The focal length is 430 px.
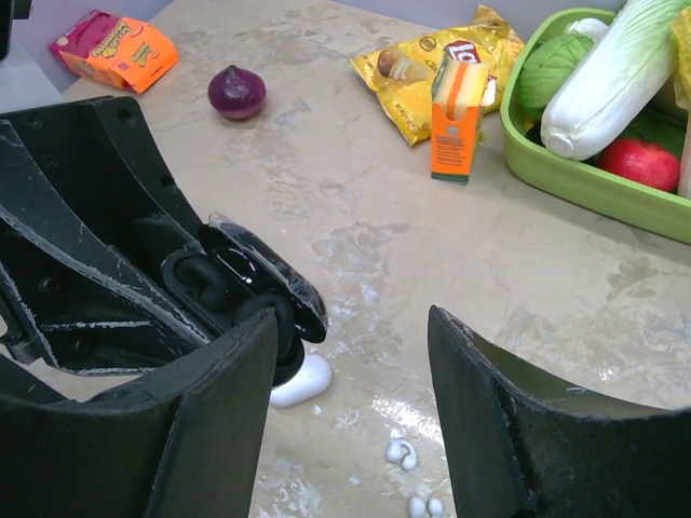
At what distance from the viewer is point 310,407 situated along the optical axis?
405mm

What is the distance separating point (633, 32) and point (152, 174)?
0.454 metres

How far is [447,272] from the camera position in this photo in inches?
18.36

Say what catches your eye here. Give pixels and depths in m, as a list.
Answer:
- black earbud [204, 282]: 0.162 m

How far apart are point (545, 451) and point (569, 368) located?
406mm

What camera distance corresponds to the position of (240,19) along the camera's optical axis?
2.317 feet

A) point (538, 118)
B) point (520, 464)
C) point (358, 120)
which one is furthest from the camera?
point (358, 120)

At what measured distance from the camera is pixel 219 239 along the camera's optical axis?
16.1 centimetres

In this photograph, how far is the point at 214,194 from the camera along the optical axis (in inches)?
20.97

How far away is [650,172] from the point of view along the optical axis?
42.8 cm

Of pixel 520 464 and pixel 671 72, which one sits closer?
pixel 520 464

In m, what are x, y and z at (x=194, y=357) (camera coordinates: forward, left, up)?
(0.096, 0.036, -0.021)

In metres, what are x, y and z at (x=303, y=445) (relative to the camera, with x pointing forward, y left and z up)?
(0.390, 0.046, -0.166)

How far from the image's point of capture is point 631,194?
427 mm

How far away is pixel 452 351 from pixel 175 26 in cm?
80.4

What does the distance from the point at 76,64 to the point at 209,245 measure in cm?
65.6

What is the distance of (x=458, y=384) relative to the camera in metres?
0.104
